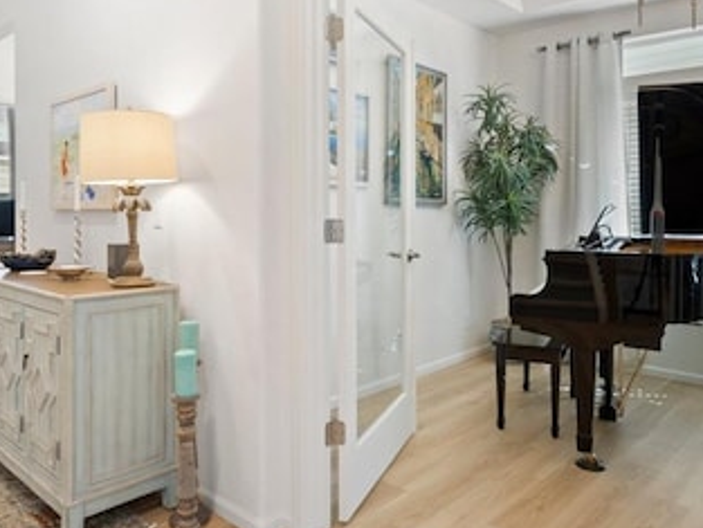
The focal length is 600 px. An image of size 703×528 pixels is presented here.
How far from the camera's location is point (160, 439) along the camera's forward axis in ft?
7.92

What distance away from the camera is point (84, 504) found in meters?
2.23

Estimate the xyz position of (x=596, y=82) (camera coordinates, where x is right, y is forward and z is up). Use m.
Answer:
(1.80, 4.20, 1.34)

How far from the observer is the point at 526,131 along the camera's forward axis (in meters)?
4.36

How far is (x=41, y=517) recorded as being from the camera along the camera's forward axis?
7.99 ft

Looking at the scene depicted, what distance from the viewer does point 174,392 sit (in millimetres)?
2277

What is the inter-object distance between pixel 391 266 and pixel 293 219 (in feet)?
3.02

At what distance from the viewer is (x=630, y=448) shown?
9.88ft

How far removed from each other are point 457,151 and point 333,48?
103 inches

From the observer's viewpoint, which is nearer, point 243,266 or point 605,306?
point 243,266

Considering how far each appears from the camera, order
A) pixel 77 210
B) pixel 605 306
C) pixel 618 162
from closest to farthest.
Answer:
pixel 605 306, pixel 77 210, pixel 618 162

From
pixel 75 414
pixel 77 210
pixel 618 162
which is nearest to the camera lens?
pixel 75 414

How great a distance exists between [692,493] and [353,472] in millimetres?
1426

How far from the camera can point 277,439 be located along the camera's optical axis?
227 centimetres

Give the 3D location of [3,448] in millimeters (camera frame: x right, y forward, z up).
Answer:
(-1431, 2647, -743)

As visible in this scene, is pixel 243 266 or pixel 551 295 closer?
pixel 243 266

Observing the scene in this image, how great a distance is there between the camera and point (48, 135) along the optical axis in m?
3.55

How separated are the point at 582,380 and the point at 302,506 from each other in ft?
4.56

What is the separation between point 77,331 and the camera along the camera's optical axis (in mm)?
2149

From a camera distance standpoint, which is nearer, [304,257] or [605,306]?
[304,257]

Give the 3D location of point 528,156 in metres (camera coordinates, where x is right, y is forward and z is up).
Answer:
(1.33, 4.34, 0.82)

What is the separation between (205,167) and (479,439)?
194 centimetres

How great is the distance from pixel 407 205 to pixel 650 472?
1.64 metres
